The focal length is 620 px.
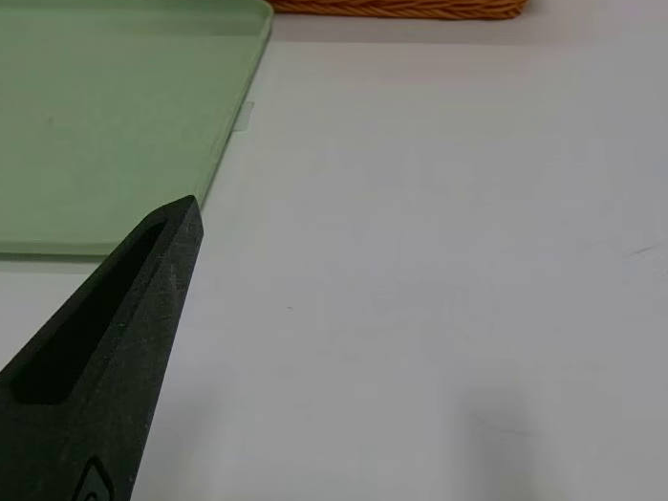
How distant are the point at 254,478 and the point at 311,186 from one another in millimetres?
146

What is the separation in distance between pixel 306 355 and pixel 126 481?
0.140 m

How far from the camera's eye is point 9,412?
2.90 inches

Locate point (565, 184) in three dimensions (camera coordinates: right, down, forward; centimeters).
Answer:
(11.2, -3.2, 29.1)

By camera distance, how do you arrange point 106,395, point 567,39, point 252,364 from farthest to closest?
1. point 567,39
2. point 252,364
3. point 106,395

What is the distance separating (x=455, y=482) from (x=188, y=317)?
0.116 metres

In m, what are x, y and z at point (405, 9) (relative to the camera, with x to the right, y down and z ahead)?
(0.052, -0.173, 0.438)

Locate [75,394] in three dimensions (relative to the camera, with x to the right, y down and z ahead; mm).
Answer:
(-31, 17, 77)

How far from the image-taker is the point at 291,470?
193mm

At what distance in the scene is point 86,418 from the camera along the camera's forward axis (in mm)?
75

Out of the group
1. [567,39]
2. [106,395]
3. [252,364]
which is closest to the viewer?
[106,395]

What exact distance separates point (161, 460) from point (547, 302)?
5.85 inches

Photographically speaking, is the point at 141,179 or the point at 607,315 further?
the point at 141,179

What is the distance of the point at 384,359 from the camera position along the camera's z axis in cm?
22.2

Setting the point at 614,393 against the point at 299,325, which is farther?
the point at 299,325

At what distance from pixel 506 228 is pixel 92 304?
21.1cm

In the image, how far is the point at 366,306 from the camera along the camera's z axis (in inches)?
9.49

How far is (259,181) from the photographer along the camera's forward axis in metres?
0.304

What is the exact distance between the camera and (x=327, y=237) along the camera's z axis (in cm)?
27.2

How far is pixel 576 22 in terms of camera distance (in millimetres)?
429

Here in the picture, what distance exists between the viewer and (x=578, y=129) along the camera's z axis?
325 mm

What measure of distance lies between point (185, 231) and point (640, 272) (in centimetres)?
20.1
